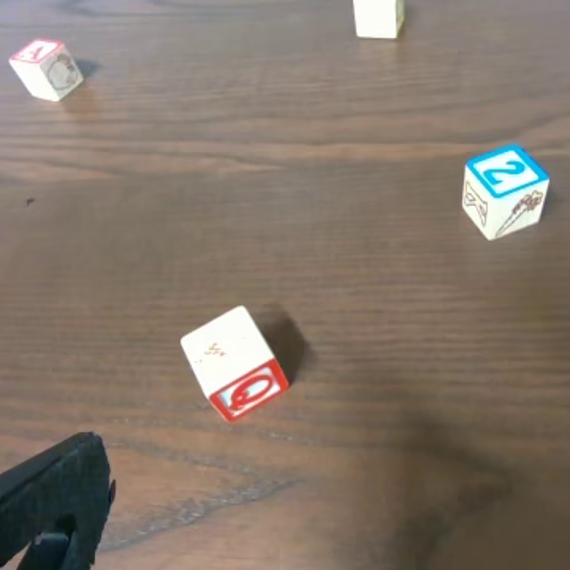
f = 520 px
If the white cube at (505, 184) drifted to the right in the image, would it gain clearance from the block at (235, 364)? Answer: yes
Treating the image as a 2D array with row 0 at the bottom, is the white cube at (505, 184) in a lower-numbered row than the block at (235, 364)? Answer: no
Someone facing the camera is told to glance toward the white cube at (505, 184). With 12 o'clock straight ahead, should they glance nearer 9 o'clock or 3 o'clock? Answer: 9 o'clock
